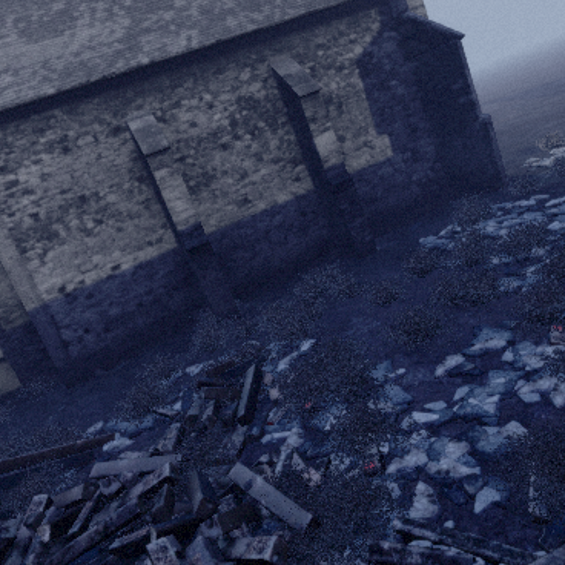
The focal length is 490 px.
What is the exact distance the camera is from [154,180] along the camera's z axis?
12.4m

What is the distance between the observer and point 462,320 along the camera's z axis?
8.38 meters

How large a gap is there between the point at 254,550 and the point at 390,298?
6240 millimetres

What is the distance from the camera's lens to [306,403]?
7266 mm

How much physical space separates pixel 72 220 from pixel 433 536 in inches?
433

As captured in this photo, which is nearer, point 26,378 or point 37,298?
point 37,298

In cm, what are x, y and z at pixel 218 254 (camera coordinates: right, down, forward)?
(-177, -85, 1379)

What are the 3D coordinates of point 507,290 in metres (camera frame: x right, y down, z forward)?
(3.75, 0.11, 8.16)

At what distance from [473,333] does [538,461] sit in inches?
131

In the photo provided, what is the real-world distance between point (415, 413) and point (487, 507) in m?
1.71

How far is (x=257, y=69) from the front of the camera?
13312mm

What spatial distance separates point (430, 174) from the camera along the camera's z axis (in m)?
15.6

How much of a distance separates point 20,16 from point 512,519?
15112mm

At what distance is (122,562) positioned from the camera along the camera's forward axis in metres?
5.94

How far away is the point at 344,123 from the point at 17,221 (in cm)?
929

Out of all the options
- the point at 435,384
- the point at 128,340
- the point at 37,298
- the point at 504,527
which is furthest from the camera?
the point at 128,340

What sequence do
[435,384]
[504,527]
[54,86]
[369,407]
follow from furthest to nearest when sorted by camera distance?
[54,86], [435,384], [369,407], [504,527]

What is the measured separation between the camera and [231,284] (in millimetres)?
14035

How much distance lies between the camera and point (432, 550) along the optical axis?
4.51 m

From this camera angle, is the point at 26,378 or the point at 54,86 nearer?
the point at 54,86

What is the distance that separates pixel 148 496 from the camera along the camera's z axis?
20.5ft

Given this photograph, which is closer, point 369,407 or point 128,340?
point 369,407

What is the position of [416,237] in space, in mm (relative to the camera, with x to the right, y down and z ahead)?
(3822, -1330, 13796)
